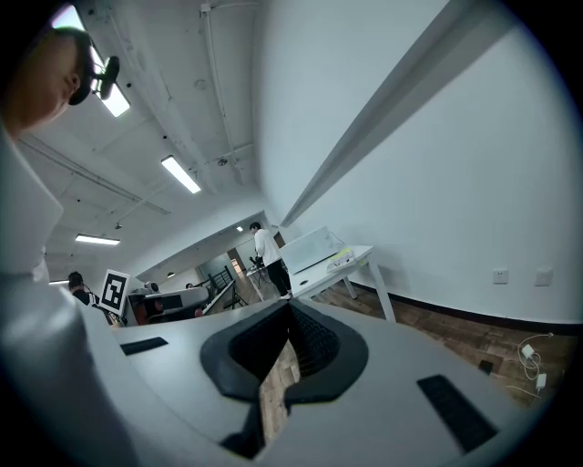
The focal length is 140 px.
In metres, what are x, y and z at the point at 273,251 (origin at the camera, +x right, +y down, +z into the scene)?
(-0.304, 0.387, 2.751)

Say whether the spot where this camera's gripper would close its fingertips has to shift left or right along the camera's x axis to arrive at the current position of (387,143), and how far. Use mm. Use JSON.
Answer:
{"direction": "right", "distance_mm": 595}

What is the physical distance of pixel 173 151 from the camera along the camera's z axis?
187.0 centimetres

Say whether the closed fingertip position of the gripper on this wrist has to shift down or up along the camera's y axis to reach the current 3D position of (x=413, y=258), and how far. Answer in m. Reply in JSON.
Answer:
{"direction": "down", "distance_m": 0.144}

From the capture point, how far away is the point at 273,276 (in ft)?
9.045

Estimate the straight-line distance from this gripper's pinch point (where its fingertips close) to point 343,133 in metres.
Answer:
0.959

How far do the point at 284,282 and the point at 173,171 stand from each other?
291.5cm

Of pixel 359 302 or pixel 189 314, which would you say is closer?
pixel 189 314

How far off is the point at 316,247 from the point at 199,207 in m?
4.024

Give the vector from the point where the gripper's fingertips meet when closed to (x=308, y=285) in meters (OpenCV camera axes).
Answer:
(0.126, 0.276, 0.698)

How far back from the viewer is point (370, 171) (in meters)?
0.854

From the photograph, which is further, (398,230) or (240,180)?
(240,180)

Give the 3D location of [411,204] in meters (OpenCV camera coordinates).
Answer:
(0.763, -0.171, 0.683)

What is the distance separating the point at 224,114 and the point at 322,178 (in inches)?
66.16

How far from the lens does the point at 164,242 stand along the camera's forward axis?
3.401 m

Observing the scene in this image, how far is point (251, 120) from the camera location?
197.8 centimetres

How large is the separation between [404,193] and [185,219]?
484.7 centimetres

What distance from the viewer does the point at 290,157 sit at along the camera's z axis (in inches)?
58.66

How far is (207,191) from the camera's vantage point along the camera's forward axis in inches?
148.24

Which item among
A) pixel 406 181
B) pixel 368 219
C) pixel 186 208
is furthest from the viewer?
pixel 186 208

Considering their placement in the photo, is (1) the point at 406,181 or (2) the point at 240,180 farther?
(2) the point at 240,180

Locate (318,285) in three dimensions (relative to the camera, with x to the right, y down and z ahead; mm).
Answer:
(181, 324, 802)

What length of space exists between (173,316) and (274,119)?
6.059 feet

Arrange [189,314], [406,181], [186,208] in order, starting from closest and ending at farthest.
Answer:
[189,314] → [406,181] → [186,208]

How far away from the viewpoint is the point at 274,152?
1824mm

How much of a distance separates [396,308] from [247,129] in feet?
11.060

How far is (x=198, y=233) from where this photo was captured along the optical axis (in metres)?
3.654
